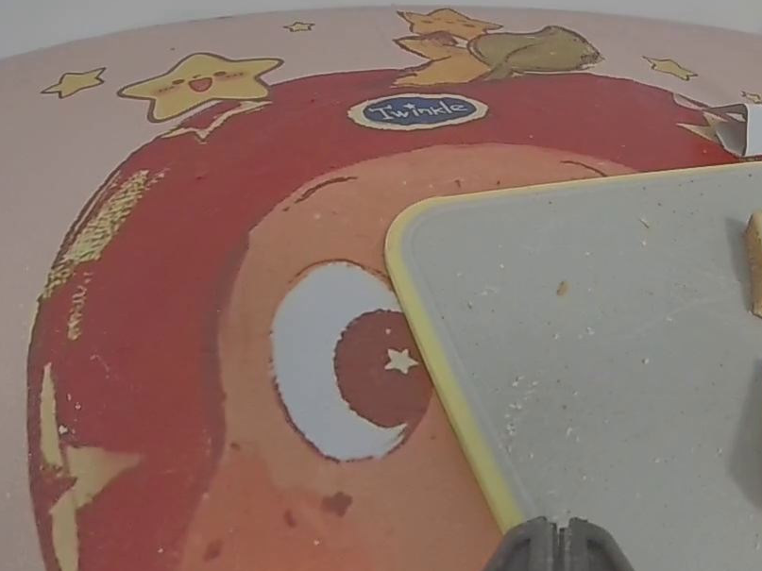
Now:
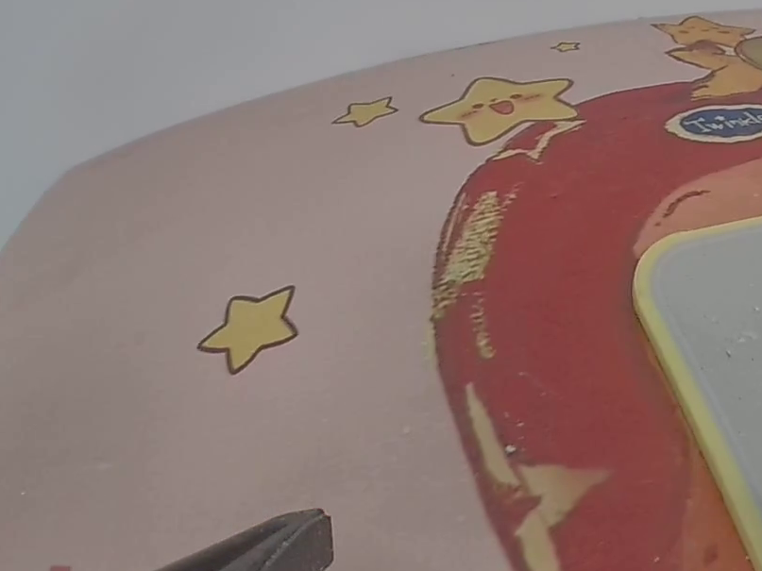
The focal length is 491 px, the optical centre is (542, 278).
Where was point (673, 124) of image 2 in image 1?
[357, 110]
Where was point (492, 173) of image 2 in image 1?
[154, 151]
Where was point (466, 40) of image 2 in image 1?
[203, 13]
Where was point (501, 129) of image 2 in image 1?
[186, 107]
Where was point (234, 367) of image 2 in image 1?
out of view
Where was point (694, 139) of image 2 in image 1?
[369, 125]
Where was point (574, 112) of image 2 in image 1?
[265, 93]
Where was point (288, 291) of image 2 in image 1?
out of view
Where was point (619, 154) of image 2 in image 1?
[284, 137]
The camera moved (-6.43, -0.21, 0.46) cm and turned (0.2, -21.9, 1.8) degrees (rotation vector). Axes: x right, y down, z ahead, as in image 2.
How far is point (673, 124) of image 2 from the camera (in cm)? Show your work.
In image 1: (357, 110)
Lens distortion: too large to triangulate
Depth by eye ≈ 22.3 cm
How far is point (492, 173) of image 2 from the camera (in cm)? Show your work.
In image 1: (154, 151)
Lens distortion: too large to triangulate
Depth by eye ≈ 20.2 cm
